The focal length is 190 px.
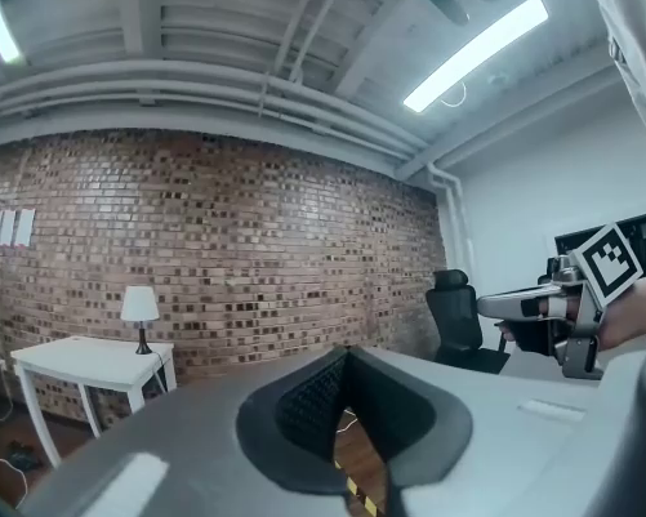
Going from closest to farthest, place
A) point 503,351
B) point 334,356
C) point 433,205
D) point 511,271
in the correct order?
point 334,356
point 503,351
point 511,271
point 433,205

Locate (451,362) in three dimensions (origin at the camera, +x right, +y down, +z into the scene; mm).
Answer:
(938, 796, 1164)

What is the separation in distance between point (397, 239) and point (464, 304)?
0.979m

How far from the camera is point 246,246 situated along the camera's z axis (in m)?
1.399

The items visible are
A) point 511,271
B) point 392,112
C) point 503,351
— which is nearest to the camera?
point 503,351

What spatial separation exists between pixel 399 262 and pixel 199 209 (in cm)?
190.8

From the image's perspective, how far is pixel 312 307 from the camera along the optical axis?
1537 millimetres

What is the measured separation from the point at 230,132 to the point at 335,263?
147.4cm

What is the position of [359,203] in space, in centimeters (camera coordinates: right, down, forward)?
(35.9, -56.3, 188.8)

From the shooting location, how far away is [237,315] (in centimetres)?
130.3

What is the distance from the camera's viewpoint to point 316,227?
1.655 m

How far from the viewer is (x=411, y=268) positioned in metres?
2.067

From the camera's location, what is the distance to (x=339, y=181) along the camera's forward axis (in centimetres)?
183.3

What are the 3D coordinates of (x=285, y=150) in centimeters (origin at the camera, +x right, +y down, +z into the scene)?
(-36.0, -98.9, 163.8)

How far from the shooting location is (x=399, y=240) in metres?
2.047

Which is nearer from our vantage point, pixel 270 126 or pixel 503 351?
pixel 503 351

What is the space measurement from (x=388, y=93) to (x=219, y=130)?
1.667 meters

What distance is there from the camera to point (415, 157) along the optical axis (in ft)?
6.391

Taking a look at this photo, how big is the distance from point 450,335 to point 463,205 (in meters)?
1.581

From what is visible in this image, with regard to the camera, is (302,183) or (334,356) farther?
(302,183)

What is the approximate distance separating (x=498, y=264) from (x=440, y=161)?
139.2 centimetres

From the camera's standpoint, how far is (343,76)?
1192 millimetres

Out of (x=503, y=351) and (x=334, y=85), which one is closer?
(x=503, y=351)
